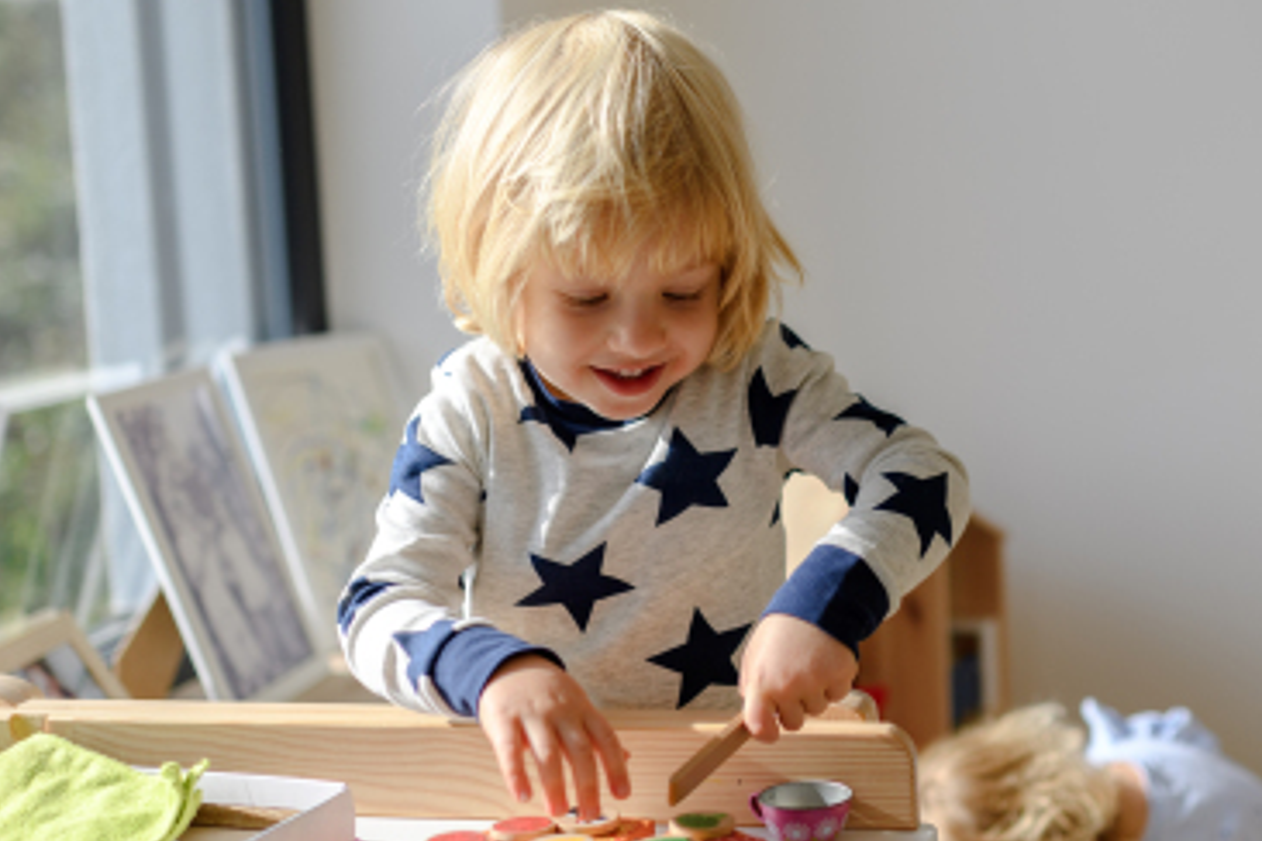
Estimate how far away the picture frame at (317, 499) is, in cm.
190.9
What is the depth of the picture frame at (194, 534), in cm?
169.1
